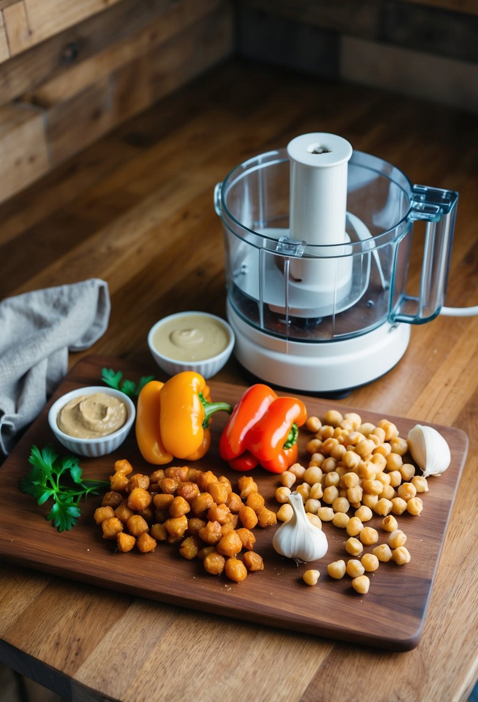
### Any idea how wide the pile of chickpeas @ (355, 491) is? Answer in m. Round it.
I'd say 0.13 m.

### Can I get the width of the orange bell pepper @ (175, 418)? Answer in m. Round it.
I'd put it at 0.08 m.

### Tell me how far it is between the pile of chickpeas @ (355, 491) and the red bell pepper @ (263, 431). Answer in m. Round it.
Estimated: 0.10 m.

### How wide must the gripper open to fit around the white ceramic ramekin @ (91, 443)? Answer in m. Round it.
I'd estimate 0.08 m.

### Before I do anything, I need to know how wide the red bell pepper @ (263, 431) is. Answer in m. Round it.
Maybe 0.07 m.

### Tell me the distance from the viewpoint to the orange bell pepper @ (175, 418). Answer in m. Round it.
1.13 m from the camera.

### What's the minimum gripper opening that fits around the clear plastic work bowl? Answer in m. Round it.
It measures about 0.19 m.

